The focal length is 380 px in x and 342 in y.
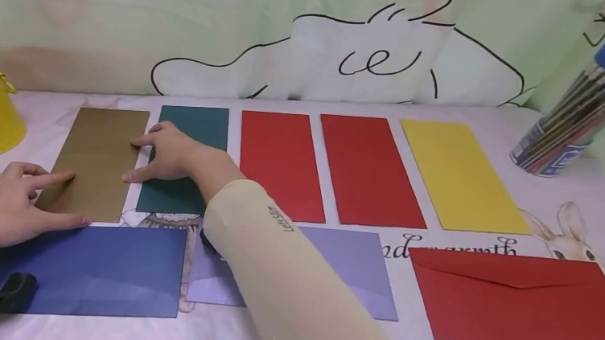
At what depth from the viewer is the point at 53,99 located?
556 mm

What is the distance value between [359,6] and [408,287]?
1.252 feet

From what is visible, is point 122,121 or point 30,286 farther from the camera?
point 122,121

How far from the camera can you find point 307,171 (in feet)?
1.804

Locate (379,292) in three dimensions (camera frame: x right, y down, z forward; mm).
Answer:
(79, 143, 452)

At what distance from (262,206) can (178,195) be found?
0.623ft

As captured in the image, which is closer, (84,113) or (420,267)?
(420,267)

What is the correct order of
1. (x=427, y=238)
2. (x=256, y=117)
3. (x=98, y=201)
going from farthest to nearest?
(x=256, y=117) → (x=427, y=238) → (x=98, y=201)

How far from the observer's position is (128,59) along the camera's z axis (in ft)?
1.788

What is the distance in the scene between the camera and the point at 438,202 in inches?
21.87

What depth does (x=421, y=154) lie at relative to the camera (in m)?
0.616

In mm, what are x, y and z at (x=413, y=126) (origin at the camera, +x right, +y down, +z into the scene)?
(174, -79, 655)

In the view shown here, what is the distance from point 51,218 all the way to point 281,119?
363mm

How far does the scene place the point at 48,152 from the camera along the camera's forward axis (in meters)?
0.489

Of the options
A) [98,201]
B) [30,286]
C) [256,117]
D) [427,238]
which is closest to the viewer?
[30,286]

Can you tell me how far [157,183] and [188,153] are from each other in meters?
0.106

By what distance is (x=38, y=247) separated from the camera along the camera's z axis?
1.300ft

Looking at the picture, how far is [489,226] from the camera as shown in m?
0.542

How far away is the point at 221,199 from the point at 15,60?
45.3cm

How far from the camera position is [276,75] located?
0.608 metres

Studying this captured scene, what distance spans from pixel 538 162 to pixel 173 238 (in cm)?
52.1

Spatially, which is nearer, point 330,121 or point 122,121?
point 122,121

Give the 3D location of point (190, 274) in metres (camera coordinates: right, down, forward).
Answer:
(-0.123, 0.126, 0.420)
